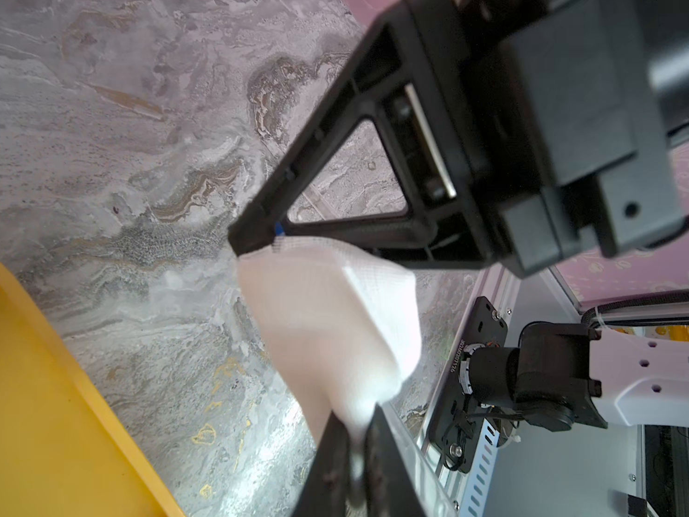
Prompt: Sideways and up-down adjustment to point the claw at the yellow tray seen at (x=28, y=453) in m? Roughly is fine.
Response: 0.19 to the left, 0.09 down

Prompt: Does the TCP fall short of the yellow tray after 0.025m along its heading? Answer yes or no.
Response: yes

